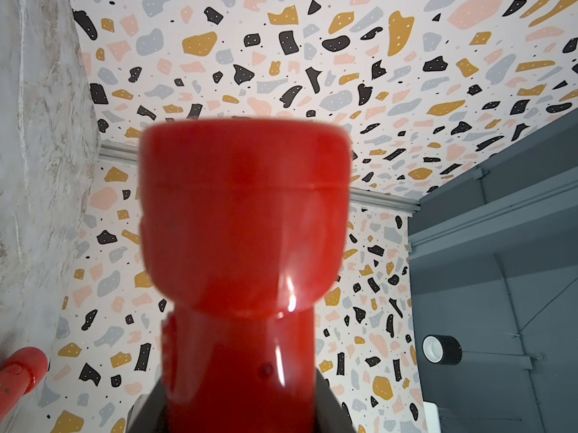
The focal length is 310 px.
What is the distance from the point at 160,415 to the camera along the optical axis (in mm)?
71

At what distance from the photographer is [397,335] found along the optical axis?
0.97 m

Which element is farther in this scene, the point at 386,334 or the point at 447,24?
the point at 386,334

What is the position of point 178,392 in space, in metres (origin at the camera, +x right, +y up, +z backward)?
(-0.025, -0.037, -0.066)

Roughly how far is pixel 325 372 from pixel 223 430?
0.82 meters

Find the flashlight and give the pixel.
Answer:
(245, 257)

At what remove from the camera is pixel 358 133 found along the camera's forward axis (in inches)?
29.40

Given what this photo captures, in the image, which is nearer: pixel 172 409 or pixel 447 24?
pixel 172 409

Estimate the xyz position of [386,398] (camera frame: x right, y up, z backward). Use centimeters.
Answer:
(25.0, -45.3, -88.2)

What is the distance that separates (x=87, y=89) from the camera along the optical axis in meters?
0.48

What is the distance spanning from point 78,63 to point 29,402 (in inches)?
19.57

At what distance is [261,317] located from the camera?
6.1cm

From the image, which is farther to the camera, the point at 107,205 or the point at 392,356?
the point at 392,356

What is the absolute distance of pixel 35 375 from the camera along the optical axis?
31.6 cm

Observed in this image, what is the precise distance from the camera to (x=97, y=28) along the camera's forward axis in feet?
1.43

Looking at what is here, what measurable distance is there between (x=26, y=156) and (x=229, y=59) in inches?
13.79

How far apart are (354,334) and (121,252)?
0.64 m

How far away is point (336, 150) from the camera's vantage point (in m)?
0.06
